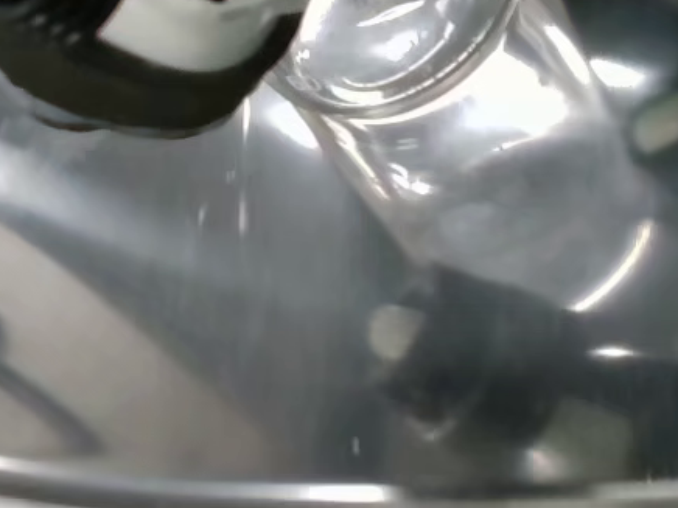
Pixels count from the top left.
**Question:** I'd like the distance from the camera to the spot at <389, 421>. Use m. Round it. Leave out the unit.
**Answer:** 0.13

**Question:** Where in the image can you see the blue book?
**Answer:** can't see any blue book

**Question:** What distance is the steel pan at <148, 370> from the camera at in m? Round it. Leave out the unit.
**Answer:** 0.16

**Question:** Looking at this photo, what's the depth of the spot at <344, 390> in m? Round it. Leave out the unit.
**Answer:** 0.14

